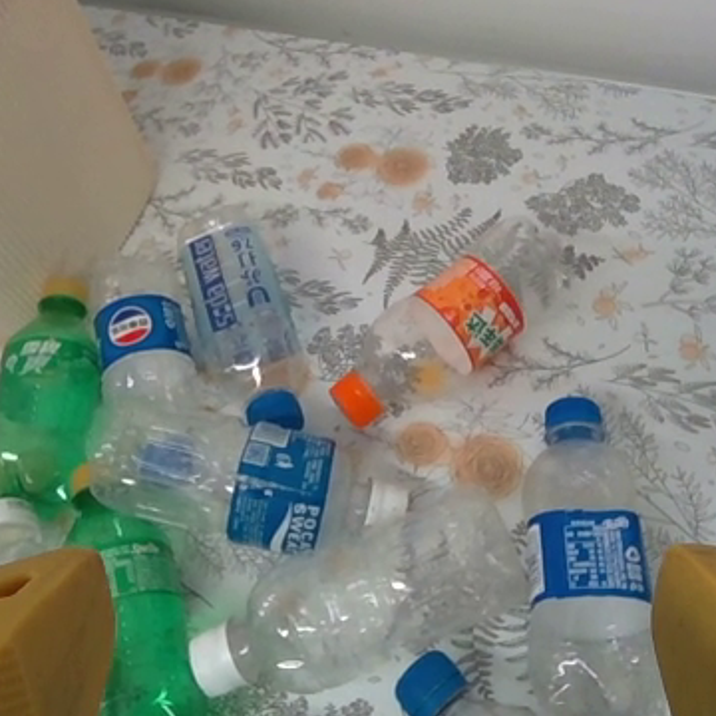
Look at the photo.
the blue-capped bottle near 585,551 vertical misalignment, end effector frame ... 18 centimetres down
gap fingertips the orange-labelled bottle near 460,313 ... 35 centimetres
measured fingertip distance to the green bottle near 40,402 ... 42 centimetres
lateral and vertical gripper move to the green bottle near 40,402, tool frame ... 20 centimetres to the left, 19 centimetres down
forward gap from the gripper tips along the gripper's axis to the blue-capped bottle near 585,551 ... 20 centimetres
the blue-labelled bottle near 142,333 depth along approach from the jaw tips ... 35 centimetres
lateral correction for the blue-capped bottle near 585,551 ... right
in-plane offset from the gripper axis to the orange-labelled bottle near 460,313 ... 5 centimetres to the right, 13 centimetres down
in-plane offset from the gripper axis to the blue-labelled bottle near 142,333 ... 14 centimetres to the left, 16 centimetres down
